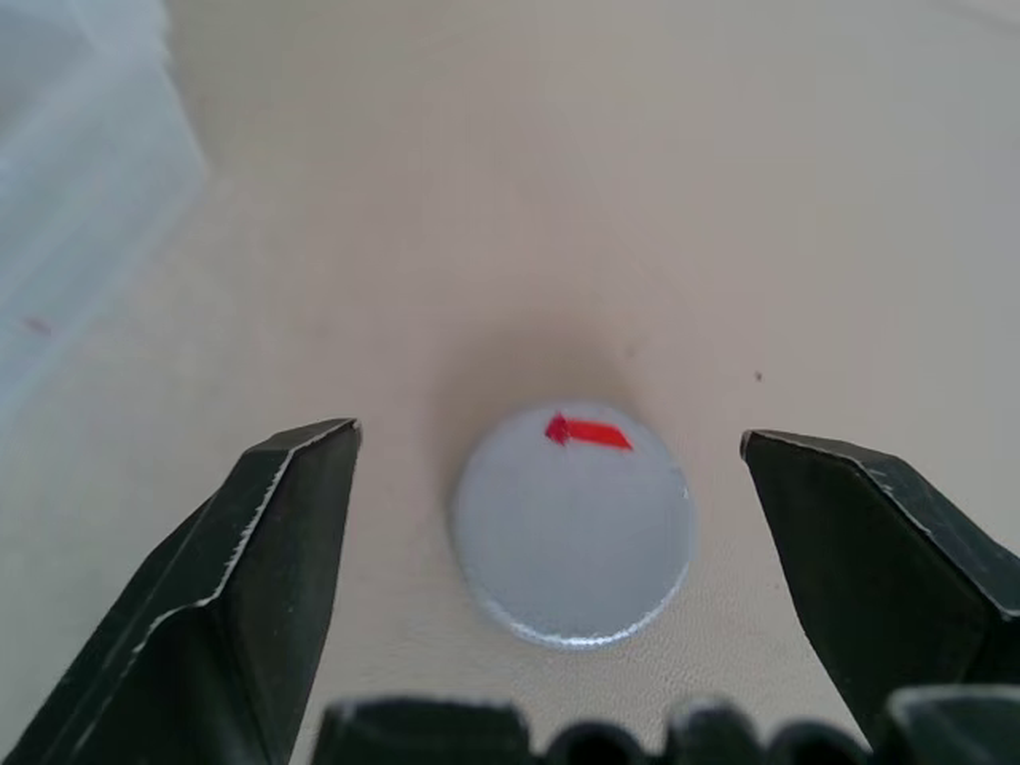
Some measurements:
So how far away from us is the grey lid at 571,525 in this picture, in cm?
13.7 cm.
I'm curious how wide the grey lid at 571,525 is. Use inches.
2.1 in.
